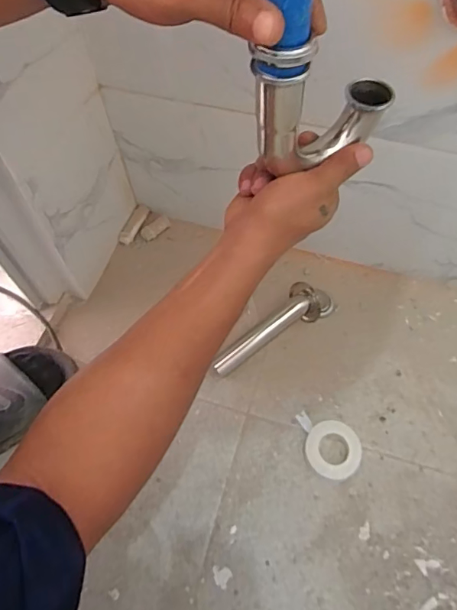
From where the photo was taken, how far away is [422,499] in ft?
1.908

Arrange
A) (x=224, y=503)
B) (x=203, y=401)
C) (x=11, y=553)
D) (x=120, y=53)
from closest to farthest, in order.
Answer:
(x=11, y=553) → (x=120, y=53) → (x=224, y=503) → (x=203, y=401)

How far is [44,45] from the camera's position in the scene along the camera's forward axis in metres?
0.472

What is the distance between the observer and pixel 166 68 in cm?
52.1

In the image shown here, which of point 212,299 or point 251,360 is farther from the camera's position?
point 251,360

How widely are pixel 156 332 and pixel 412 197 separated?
38.5 cm

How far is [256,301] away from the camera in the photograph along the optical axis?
0.708 meters

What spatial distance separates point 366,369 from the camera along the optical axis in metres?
0.658

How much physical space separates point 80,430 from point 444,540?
1.481ft

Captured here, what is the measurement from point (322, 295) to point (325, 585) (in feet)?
1.161

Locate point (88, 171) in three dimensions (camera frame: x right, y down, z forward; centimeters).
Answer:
(-19.0, -18.4, 62.6)

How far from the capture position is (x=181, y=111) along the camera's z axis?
1.889 ft

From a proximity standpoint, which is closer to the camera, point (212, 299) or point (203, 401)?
point (212, 299)

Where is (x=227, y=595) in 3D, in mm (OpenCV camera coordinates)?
(0, 310, 549)

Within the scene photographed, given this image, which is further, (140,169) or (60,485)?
(140,169)

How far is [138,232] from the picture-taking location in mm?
761

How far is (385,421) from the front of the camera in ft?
2.045

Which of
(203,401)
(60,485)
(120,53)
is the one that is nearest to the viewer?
(60,485)

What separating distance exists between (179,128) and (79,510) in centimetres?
46.3

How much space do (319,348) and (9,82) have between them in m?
0.502

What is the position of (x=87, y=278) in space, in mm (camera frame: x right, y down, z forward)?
(-210, -44, 707)

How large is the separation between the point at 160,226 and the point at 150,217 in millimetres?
28

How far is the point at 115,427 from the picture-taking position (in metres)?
0.337
